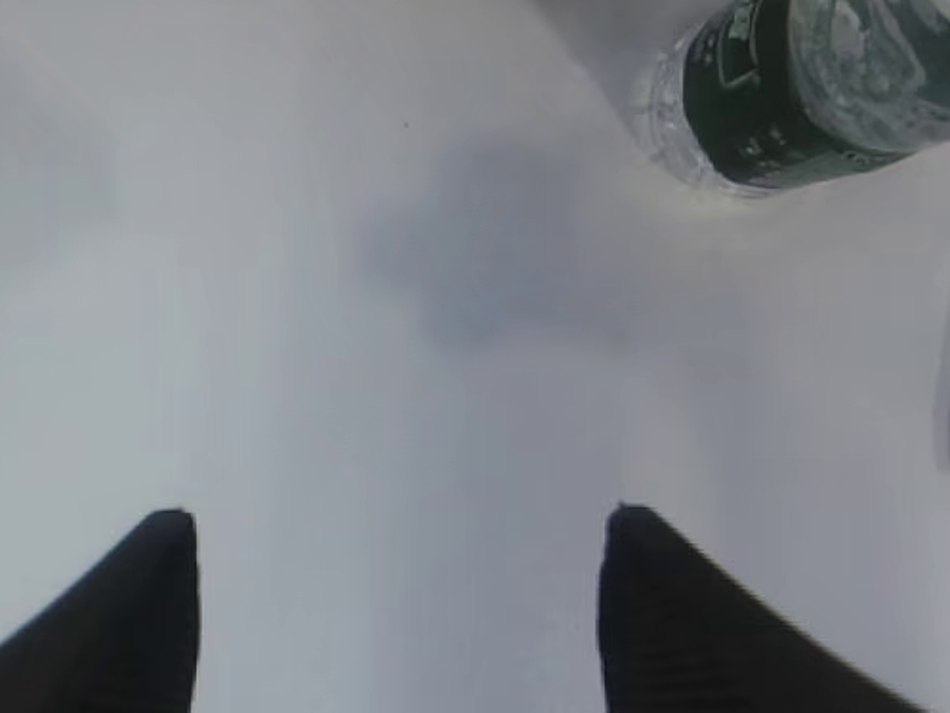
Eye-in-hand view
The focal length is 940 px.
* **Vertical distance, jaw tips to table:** 15.9 cm
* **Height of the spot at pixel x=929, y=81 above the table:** 10.6 cm
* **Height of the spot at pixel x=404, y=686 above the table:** 0.0 cm
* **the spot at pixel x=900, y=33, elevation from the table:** 10.7 cm
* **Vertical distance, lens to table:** 27.8 cm
